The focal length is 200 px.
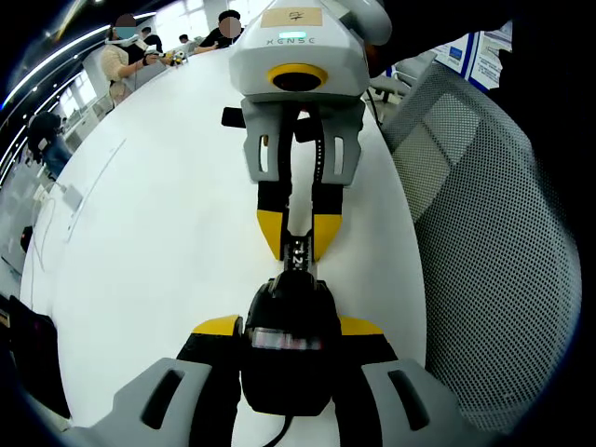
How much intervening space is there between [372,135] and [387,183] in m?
0.103

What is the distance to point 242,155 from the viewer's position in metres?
0.256

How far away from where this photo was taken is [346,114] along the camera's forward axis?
0.115 m

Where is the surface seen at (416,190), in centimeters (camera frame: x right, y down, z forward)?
(16.8, -5.0, 22.8)

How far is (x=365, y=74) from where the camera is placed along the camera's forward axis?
2.60 inches

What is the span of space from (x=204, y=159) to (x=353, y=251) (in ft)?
0.778

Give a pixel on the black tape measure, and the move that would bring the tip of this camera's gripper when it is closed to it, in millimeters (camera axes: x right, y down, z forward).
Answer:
[289,358], offset (-5, -4, -47)

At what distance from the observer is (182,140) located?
0.293 meters

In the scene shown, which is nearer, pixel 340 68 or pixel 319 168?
pixel 340 68

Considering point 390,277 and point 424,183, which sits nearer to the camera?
point 390,277

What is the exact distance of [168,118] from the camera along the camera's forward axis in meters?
0.355

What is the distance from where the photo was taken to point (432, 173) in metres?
0.202

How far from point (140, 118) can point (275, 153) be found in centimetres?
60.2

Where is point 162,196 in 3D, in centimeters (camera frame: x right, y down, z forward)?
(-18.1, -4.1, 22.8)

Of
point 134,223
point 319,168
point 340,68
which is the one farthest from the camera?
point 134,223

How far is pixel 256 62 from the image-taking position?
0.061 meters

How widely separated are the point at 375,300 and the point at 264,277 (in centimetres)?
10.5

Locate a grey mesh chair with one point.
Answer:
[484, 233]

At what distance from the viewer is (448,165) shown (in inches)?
6.96
